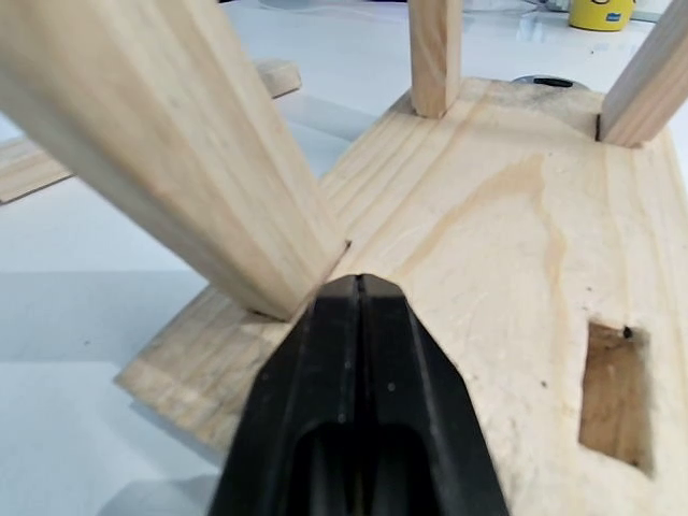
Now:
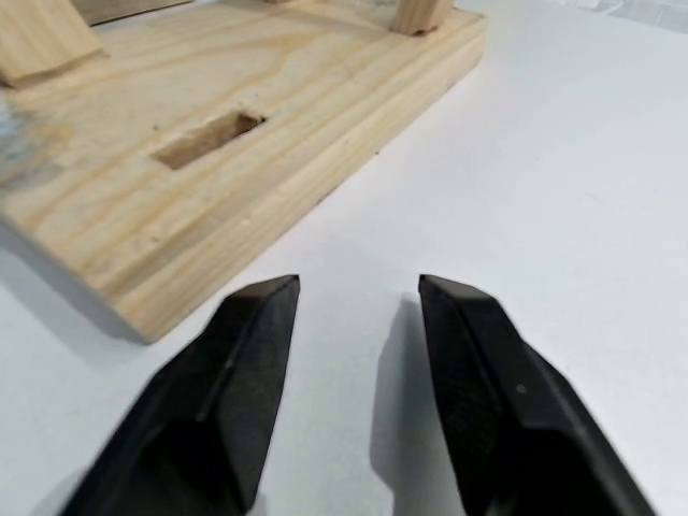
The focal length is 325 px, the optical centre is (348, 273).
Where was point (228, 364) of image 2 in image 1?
on the gripper
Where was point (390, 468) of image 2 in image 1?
out of view
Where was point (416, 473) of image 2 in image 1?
out of view
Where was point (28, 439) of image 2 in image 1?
out of view
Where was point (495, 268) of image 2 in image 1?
out of view
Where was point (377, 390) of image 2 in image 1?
out of view
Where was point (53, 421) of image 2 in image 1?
out of view
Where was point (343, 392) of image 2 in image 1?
out of view
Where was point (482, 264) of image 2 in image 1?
out of view
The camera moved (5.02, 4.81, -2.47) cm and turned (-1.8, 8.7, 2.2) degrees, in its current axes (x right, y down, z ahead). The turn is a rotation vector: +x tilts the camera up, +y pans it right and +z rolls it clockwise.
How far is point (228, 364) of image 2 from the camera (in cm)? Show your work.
Same point in image 1: it moves with the camera, so can't triangulate
Estimated depth ≈ 5.9 cm
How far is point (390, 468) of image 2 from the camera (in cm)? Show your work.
Same point in image 1: out of view, so can't triangulate
Estimated depth ≈ 7.5 cm
